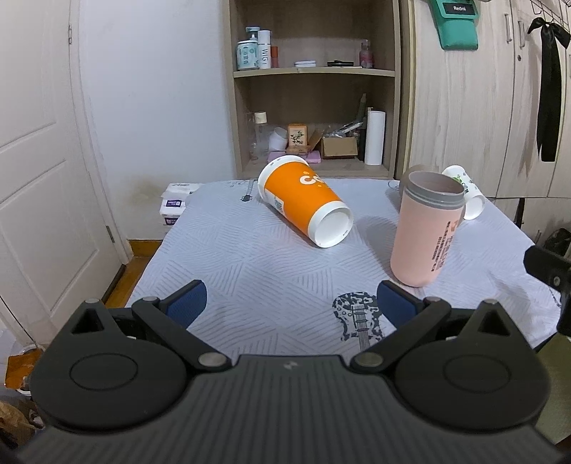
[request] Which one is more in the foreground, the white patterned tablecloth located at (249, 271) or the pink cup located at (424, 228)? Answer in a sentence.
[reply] Between the pink cup located at (424, 228) and the white patterned tablecloth located at (249, 271), the nearer to the camera turns out to be the pink cup.
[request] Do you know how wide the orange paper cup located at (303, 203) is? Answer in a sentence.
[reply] The span of the orange paper cup located at (303, 203) from edge to edge is 0.069 metres.
